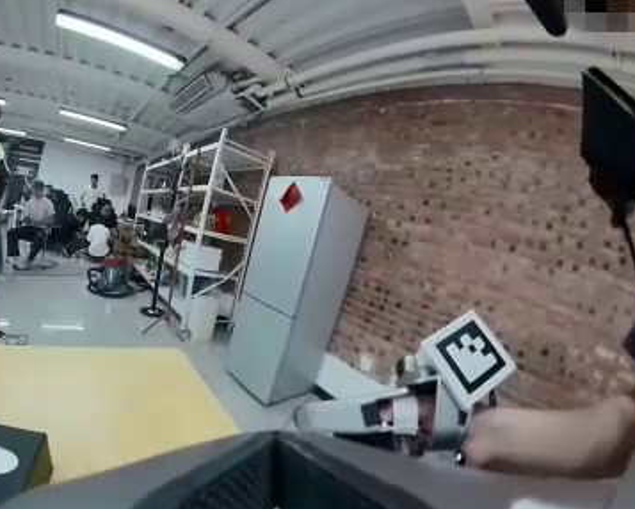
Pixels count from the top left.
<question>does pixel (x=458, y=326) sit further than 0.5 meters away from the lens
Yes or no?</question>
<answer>no</answer>
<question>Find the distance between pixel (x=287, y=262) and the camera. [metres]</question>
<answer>Its depth is about 1.63 meters.</answer>
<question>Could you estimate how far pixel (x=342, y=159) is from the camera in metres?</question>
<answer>I'd estimate 2.25 meters.</answer>
